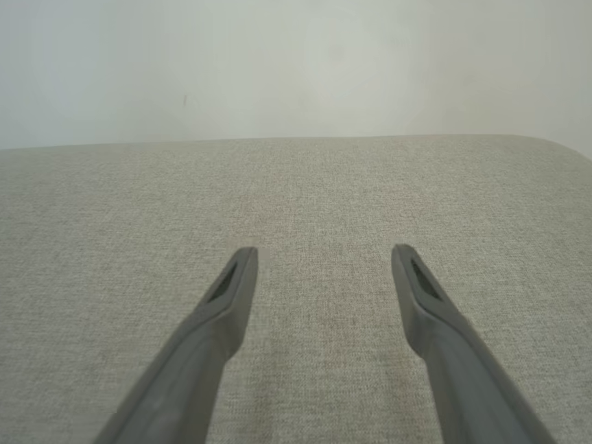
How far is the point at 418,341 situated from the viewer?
0.081 m

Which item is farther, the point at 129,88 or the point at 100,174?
the point at 129,88

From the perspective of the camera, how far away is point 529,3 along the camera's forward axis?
0.450 m

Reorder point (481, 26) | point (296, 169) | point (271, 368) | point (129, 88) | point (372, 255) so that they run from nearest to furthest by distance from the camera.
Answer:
point (271, 368) < point (372, 255) < point (296, 169) < point (481, 26) < point (129, 88)

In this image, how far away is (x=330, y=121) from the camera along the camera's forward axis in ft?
1.827

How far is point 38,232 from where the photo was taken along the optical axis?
23.7 centimetres

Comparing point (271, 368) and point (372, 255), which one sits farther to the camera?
point (372, 255)

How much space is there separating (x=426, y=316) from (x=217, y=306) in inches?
2.08

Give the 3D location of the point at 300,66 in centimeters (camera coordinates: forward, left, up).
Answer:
(51.7, -0.8, 22.9)

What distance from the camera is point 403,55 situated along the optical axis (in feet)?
1.635

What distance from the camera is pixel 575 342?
141mm

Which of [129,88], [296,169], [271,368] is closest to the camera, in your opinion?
[271,368]

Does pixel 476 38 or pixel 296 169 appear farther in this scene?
pixel 476 38

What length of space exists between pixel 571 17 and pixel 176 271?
623 mm

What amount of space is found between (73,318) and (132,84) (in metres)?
0.470

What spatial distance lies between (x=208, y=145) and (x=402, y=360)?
0.296 meters

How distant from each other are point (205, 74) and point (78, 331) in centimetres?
45.5

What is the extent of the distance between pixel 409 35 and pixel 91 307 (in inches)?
20.12

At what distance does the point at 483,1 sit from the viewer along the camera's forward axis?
454 millimetres

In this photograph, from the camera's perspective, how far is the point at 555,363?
0.133 metres

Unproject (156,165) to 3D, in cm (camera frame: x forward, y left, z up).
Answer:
(32.2, 12.4, 5.1)

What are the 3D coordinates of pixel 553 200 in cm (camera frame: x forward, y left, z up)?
(24.5, -20.4, 1.8)

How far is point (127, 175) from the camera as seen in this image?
0.306 m
